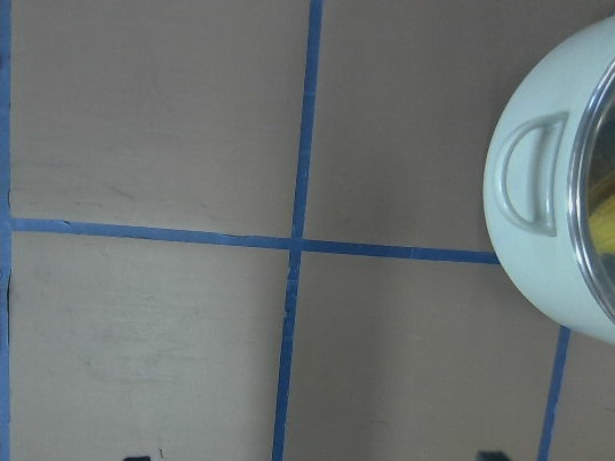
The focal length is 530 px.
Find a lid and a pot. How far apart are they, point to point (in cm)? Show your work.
Lid: pixel (599, 268), depth ≈ 31.1 cm
Pot: pixel (558, 160), depth ≈ 30.8 cm
Difference across the image ≈ 6.8 cm
Depth difference = 31.1 - 30.8 = 0.3 cm
Straight-line distance = sqrt(difference across the image^2 + depth difference^2) = sqrt(6.8^2 + 0.3^2) = 6.8 cm
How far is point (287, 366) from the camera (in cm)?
45.6
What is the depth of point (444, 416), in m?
0.47
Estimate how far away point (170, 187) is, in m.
0.43
